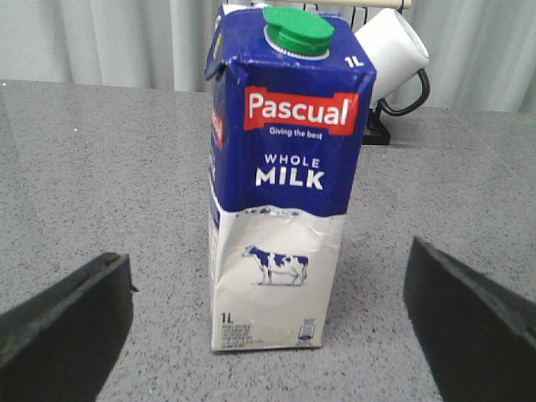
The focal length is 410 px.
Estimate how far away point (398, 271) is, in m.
0.350
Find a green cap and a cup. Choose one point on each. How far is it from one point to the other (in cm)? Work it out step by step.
Green cap: at (304, 33), depth ~ 18.2 cm
Cup: at (395, 49), depth ~ 46.1 cm
Difference across the image ~ 15.1 cm
Depth difference = 46.1 - 18.2 = 27.9 cm
Distance = sqrt(difference across the image**2 + depth difference**2) = sqrt(15.1**2 + 27.9**2) = 31.7 cm
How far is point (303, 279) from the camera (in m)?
0.240
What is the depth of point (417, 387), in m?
0.261
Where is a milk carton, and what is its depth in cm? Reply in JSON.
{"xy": [291, 70], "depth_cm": 18.2}
